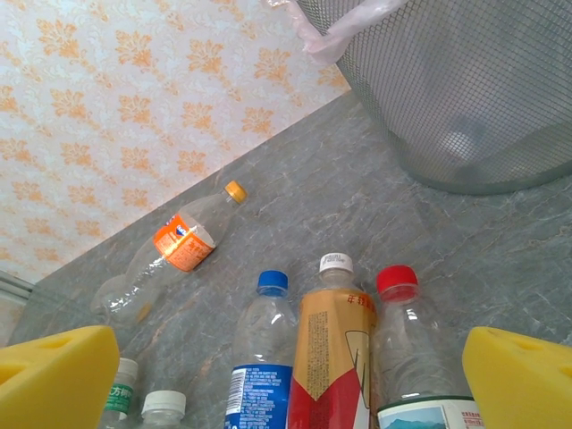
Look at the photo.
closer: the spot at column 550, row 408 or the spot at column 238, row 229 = spot at column 550, row 408
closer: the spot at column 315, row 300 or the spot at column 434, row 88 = spot at column 434, row 88
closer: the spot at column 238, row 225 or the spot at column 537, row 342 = spot at column 537, row 342
